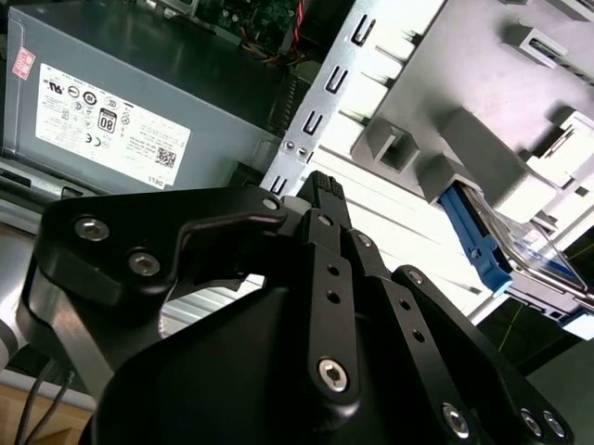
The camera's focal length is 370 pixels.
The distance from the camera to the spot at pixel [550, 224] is 35.0cm.
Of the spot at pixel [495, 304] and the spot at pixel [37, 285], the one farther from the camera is the spot at pixel [495, 304].
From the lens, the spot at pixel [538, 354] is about 170.0cm away.
